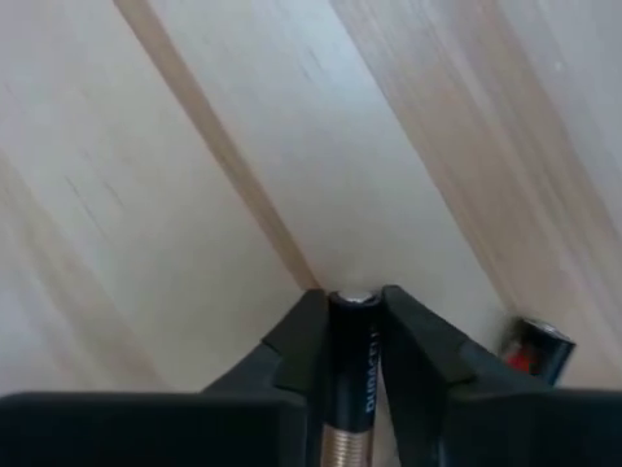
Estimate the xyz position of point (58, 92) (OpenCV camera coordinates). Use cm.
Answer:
(-6.0, -3.4, 9.9)

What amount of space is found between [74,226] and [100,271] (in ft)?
0.043

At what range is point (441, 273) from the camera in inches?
4.18

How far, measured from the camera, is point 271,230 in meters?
0.104

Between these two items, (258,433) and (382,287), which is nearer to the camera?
(258,433)

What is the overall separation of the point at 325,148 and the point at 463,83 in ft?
0.117

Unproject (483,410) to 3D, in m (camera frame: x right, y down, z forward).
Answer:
(0.023, 0.023, 0.055)

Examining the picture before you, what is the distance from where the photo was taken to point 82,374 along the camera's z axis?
111 mm

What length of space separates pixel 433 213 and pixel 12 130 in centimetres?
10.5

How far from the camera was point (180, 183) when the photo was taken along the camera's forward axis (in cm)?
10.2

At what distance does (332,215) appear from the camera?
104 mm

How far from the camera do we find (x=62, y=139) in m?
0.100

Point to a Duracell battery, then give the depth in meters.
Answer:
(353,378), 0.095 meters

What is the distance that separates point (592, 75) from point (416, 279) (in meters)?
0.063

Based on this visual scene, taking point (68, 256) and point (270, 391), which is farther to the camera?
point (68, 256)

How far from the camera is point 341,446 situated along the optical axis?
0.099 meters

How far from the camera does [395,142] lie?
0.331 feet
